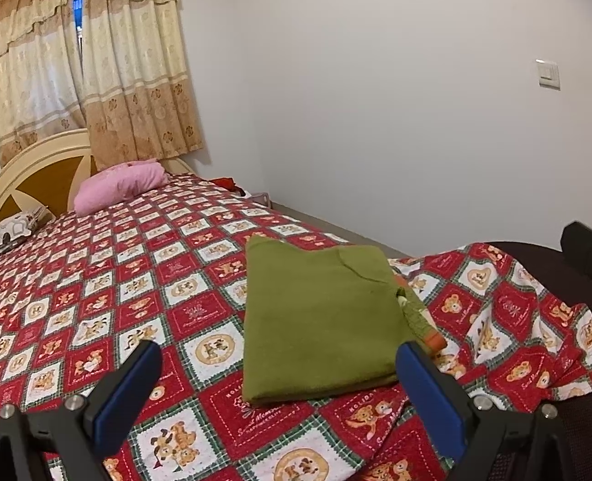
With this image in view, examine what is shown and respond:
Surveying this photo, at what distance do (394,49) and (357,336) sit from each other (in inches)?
49.27

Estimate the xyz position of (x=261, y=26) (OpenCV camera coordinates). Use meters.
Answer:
(-0.206, -1.509, 1.533)

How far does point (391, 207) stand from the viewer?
4.598 feet

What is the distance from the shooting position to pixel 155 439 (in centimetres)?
20.0

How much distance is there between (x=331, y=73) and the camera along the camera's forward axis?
132.5 cm

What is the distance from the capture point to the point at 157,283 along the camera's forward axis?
19.28 inches

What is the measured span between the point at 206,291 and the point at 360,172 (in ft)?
4.080

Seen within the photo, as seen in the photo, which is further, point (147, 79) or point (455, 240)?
point (147, 79)

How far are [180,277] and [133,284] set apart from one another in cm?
11.1

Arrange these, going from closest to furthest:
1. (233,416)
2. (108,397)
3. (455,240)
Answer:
1. (108,397)
2. (233,416)
3. (455,240)

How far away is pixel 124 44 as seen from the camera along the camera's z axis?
129.2 centimetres

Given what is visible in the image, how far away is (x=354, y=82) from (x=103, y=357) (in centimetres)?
146.6

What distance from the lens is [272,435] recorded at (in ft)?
0.696

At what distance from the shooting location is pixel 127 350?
317 mm

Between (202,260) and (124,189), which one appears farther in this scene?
(124,189)

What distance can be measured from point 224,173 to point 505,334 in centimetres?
210.1

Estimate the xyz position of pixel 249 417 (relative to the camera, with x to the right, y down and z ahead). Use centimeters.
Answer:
(-4.4, 17.1, 23.1)

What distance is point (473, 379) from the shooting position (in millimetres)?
212

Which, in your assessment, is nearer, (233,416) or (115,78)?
(233,416)

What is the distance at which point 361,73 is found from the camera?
1.188 m

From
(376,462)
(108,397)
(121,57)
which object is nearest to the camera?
(108,397)

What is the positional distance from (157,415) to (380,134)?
4.536 ft

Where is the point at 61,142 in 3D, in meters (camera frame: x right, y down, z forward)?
(-1.495, -0.685, 1.267)
